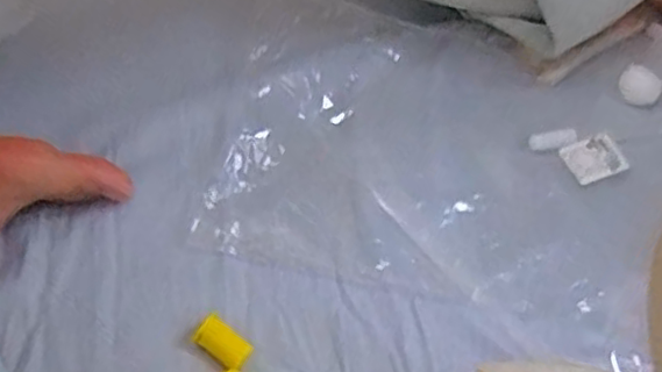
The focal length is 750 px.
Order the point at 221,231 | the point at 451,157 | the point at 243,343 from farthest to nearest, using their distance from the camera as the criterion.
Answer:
the point at 451,157
the point at 221,231
the point at 243,343

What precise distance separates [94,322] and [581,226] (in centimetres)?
30.9

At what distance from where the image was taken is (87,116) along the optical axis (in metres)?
0.517

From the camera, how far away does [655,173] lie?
0.520 meters

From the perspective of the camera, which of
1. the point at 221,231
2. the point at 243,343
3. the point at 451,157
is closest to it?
the point at 243,343

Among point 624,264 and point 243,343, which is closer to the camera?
point 243,343

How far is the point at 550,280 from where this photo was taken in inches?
18.25

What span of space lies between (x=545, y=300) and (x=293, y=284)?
0.151 metres

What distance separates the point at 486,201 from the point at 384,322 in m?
0.111

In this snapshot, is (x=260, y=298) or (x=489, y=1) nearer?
(x=260, y=298)

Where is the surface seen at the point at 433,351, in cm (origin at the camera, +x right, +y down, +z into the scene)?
(5.9, 9.7, 43.6)

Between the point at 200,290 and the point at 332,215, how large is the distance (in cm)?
9.5

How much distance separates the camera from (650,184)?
513 millimetres

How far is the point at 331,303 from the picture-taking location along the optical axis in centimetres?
44.8

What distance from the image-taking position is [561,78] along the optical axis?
55.4 cm

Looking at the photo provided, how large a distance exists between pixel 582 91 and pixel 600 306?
0.596 feet

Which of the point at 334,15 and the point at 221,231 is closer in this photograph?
the point at 221,231

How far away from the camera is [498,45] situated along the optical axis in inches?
22.38

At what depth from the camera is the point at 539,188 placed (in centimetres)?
50.3

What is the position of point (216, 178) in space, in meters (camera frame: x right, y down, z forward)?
(-0.073, -0.005, 0.478)

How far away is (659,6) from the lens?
2.059 feet

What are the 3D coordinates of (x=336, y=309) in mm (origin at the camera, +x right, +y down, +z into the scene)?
(3, 74, 447)

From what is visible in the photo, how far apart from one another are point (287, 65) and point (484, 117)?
14.2 centimetres
